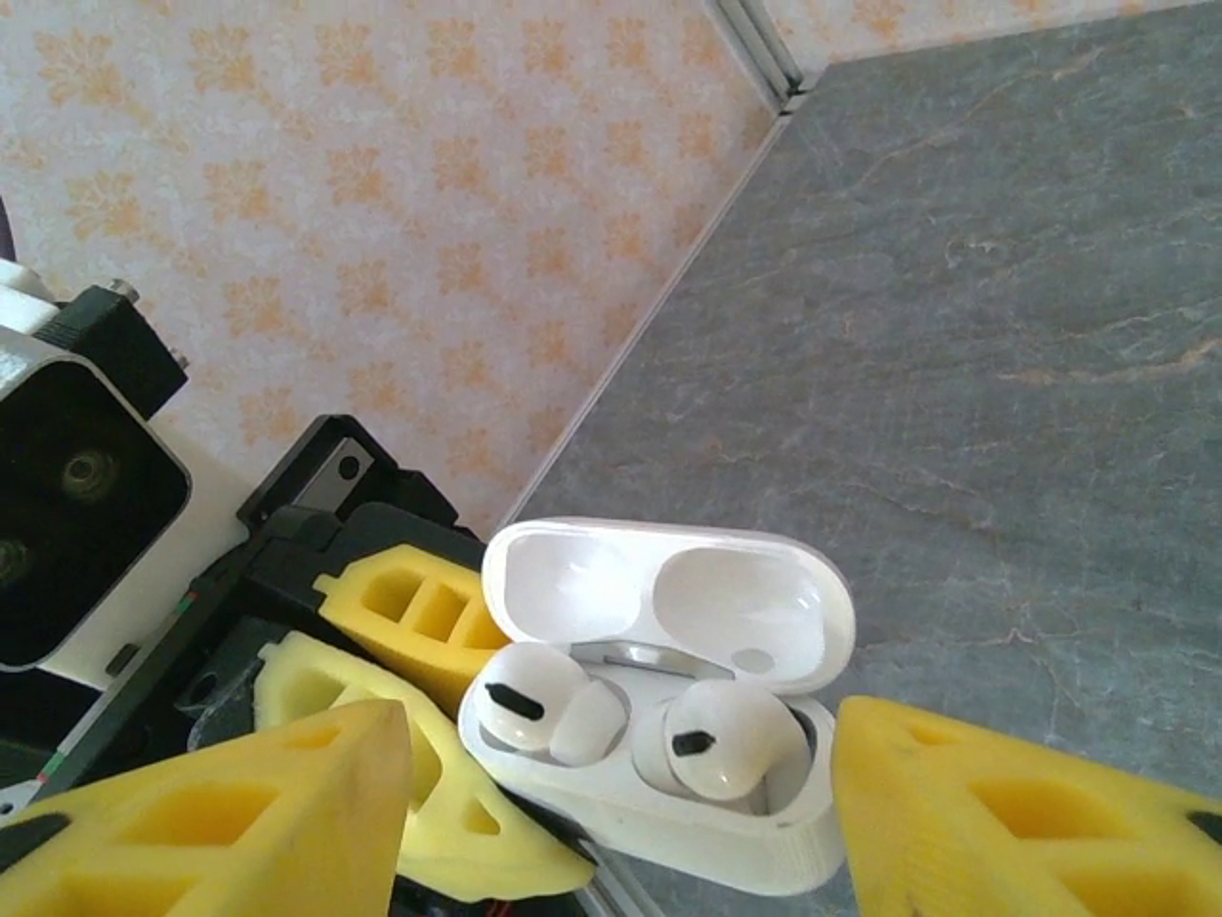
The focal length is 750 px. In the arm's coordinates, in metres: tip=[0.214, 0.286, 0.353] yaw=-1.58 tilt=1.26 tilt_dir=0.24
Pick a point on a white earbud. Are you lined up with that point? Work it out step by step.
White earbud: pixel (537, 702)
Going straight down, the gripper lands at: (663, 752)
Gap right in the picture ≈ -0.017 m
Gap up in the picture ≈ 0.009 m
Picture right, in the arm's axes = (cos(yaw), sin(yaw)) = (cos(-1.58), sin(-1.58)) = (-0.009, -1.000)
Picture up, in the arm's axes = (-sin(yaw), cos(yaw)) = (1.000, -0.009)
Move = gap right × picture right + gap up × picture up = -0.017 × (-0.009, -1.000) + 0.009 × (1.000, -0.009) = (0.009, 0.017) m
Goal = tip + move = (0.214, 0.286) + (0.009, 0.017) = (0.223, 0.303) m
Length of the move = √(0.009² + 0.017²) = 0.019 m
Lined up (within 0.02 m)? 0.019 < 0.02, so yes
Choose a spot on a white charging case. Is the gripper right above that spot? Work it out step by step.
White charging case: pixel (749, 606)
Going straight down, the gripper lands at: (663, 752)
Gap right in the picture ≈ 0.013 m
Gap up in the picture ≈ 0.019 m
Picture right, in the arm's axes = (cos(yaw), sin(yaw)) = (cos(-1.58), sin(-1.58)) = (-0.009, -1.000)
Picture up, in the arm's axes = (-sin(yaw), cos(yaw)) = (1.000, -0.009)
Move = gap right × picture right + gap up × picture up = 0.013 × (-0.009, -1.000) + 0.019 × (1.000, -0.009) = (0.019, -0.013) m
Goal = tip + move = (0.214, 0.286) + (0.019, -0.013) = (0.233, 0.273) m
Length of the move = √(0.019² + (-0.013)²) = 0.023 m
Lined up (within 0.02 m)? 0.023 ≥ 0.02, so no
